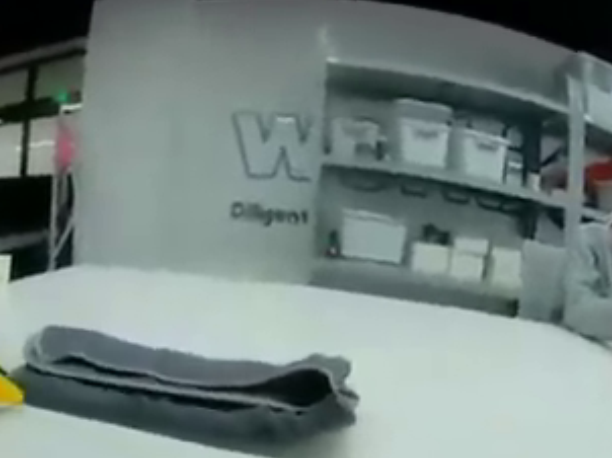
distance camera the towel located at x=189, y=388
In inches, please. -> ~14.5 in
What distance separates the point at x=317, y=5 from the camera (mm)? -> ~2805 mm
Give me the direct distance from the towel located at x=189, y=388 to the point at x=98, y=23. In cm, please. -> ~314.2 cm
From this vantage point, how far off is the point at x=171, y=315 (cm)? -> ~76.8 cm
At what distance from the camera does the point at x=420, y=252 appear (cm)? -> ~250.0 cm
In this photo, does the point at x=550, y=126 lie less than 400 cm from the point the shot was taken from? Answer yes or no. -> Yes
